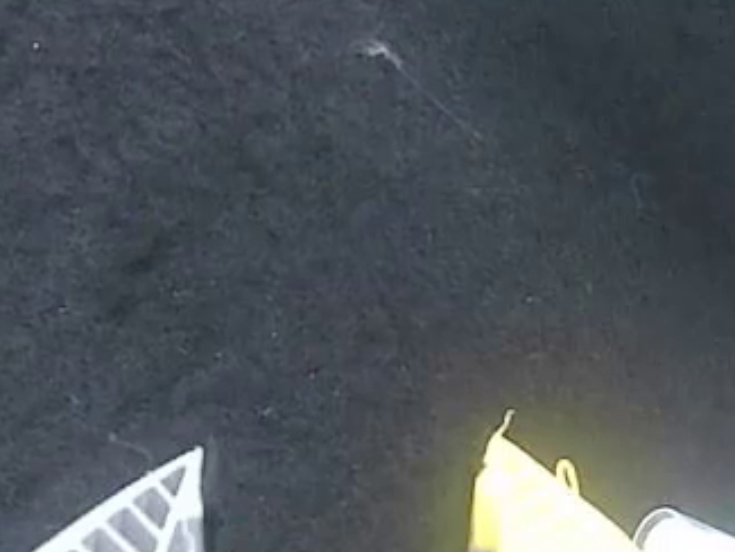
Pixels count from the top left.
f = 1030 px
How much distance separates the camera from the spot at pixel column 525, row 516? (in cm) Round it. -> 12
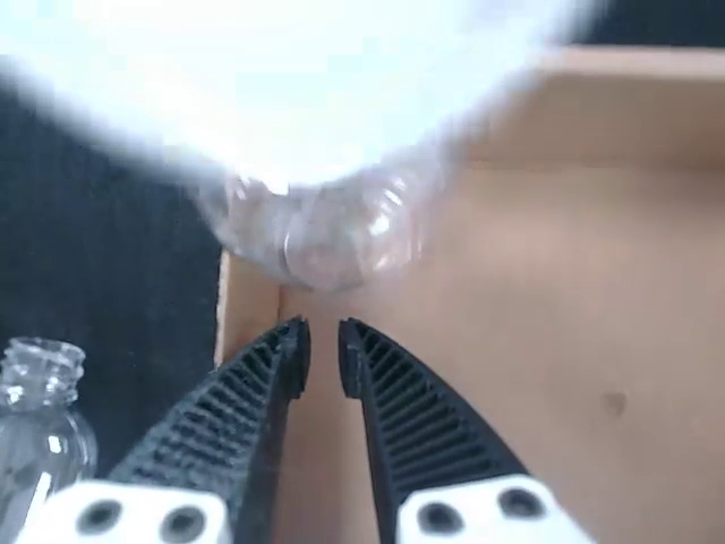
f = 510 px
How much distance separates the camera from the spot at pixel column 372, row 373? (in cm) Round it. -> 11
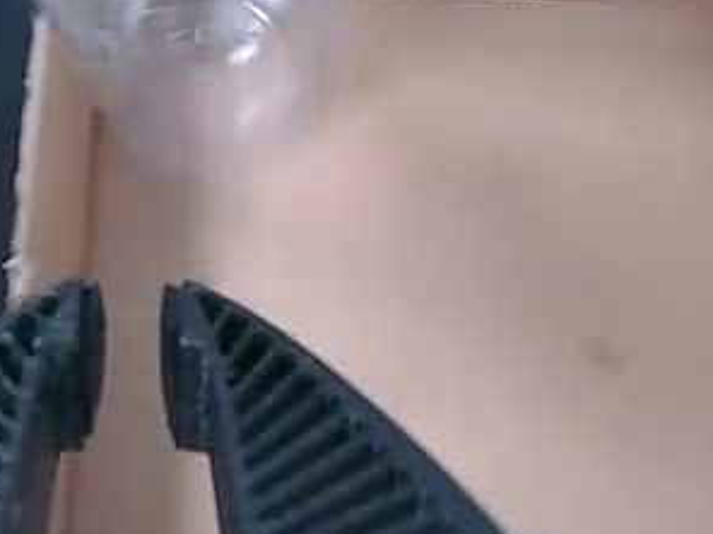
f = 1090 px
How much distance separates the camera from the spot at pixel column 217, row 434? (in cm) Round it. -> 11
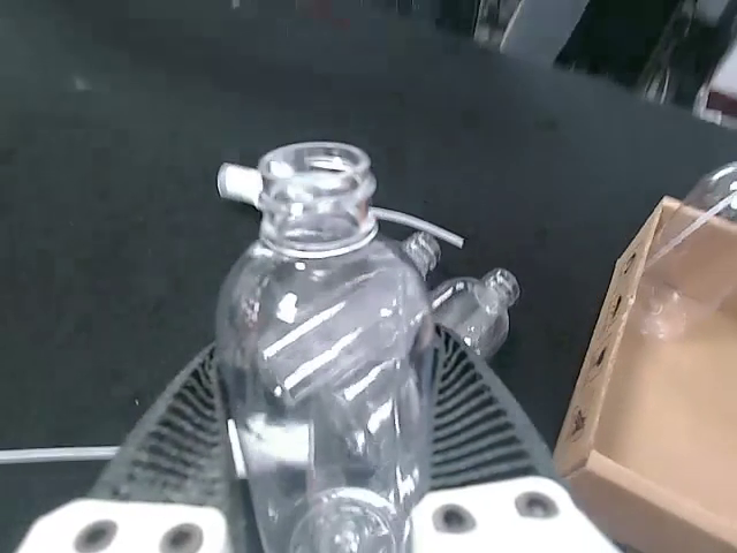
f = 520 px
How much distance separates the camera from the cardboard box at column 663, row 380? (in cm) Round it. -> 28
